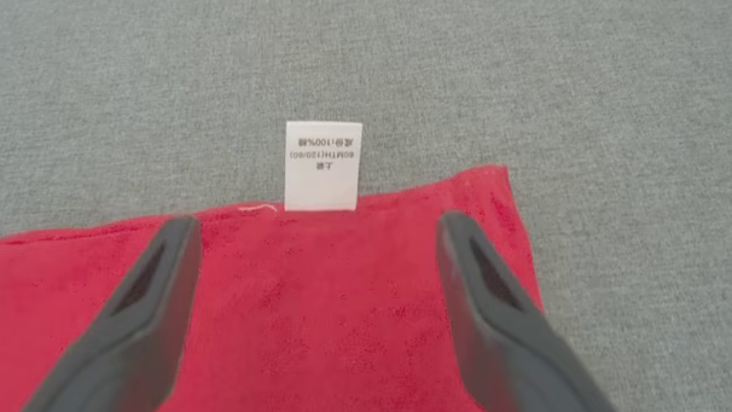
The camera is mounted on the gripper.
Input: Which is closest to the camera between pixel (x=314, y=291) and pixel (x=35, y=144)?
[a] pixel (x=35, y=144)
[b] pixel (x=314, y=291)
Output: b
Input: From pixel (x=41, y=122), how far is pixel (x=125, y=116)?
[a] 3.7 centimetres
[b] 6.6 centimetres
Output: a
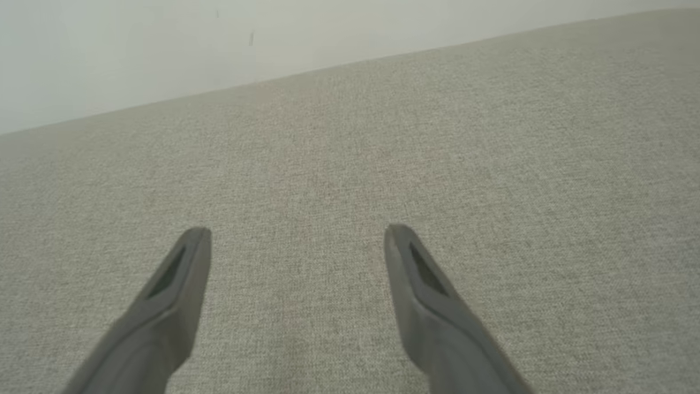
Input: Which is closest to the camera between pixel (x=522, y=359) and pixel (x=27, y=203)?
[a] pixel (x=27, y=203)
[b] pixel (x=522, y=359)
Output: b
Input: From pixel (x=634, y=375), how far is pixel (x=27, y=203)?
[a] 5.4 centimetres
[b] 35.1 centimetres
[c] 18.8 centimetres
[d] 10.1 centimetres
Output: b
